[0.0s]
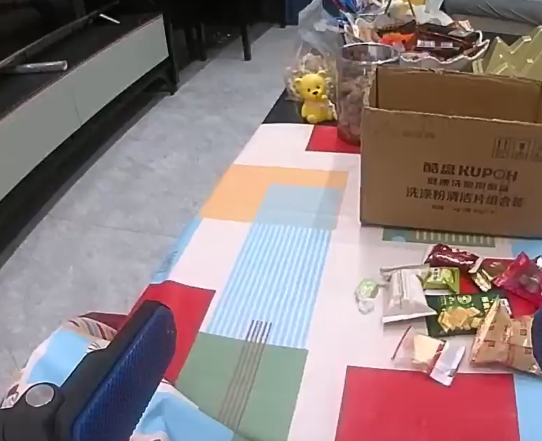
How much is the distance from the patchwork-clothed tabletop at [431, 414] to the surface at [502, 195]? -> ~250 mm
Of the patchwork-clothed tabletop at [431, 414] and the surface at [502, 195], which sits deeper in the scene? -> The surface at [502, 195]
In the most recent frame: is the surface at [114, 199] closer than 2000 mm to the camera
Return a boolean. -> True
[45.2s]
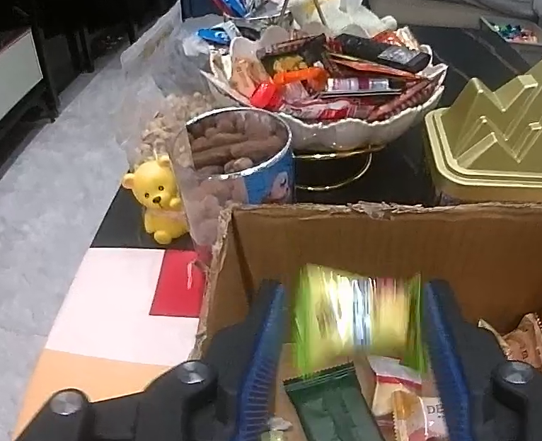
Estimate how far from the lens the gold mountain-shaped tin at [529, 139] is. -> ~314 mm
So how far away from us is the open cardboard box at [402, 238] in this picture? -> ~249 mm
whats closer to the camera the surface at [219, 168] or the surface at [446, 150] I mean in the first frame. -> The surface at [446, 150]
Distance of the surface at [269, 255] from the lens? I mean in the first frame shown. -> ~496 mm
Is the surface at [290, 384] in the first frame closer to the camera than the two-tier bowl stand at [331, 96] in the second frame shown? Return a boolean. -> True
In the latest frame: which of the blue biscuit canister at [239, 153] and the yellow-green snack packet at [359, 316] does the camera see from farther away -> The blue biscuit canister
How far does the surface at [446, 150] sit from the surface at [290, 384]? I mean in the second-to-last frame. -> ~275 mm
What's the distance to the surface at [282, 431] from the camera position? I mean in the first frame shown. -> ~331 mm
